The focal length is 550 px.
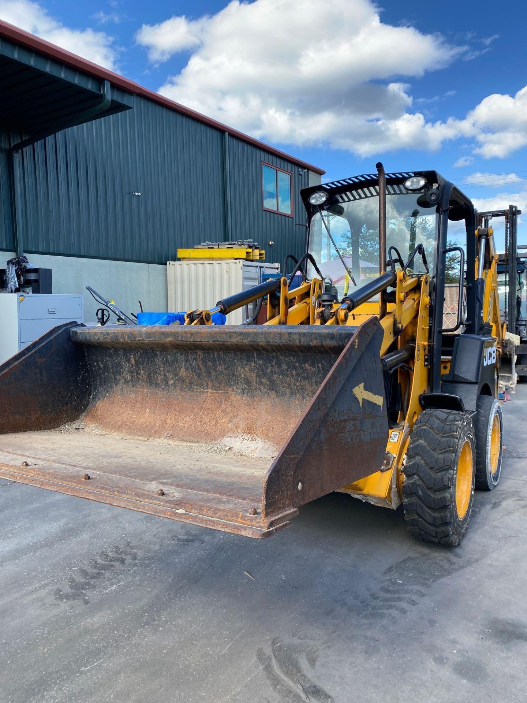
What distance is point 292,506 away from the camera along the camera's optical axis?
2369 mm

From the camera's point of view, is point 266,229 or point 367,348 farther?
point 266,229

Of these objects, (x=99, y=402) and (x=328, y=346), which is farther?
(x=99, y=402)

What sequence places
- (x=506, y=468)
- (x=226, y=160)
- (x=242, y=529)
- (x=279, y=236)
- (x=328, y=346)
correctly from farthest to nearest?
(x=279, y=236) → (x=226, y=160) → (x=506, y=468) → (x=328, y=346) → (x=242, y=529)

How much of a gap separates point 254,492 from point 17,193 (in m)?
10.1

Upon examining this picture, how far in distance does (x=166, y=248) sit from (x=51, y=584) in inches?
469

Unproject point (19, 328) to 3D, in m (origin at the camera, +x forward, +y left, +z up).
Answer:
(9.16, 4.03, 0.38)

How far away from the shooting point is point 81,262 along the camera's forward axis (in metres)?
12.0

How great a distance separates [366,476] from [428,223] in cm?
236

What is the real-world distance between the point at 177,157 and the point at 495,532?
13.0 m

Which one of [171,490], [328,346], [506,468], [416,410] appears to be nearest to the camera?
[171,490]

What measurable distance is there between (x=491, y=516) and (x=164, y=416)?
107 inches

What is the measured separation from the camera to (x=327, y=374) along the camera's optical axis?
3615 mm

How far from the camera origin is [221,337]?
364 cm

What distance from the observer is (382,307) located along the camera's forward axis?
4008mm

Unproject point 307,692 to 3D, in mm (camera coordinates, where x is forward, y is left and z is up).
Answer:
(2396, -191, -1477)

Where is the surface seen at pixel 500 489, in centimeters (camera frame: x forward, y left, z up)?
(508, -217, -126)

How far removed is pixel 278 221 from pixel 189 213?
466 centimetres

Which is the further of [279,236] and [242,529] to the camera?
[279,236]

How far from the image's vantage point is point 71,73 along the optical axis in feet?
29.9

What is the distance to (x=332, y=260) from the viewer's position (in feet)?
16.4

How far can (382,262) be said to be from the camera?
14.5ft

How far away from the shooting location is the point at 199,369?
4023 millimetres
